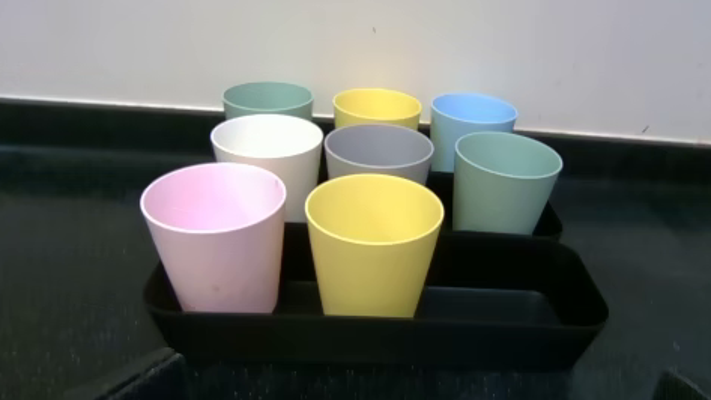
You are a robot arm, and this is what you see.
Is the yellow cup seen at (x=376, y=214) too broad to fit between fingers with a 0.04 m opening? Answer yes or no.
Yes.
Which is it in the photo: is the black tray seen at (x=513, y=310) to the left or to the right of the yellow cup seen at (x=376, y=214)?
Right.
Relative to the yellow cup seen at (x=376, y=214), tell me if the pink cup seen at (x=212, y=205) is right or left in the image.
Left.
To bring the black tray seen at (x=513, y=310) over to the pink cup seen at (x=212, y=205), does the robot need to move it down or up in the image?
Up.
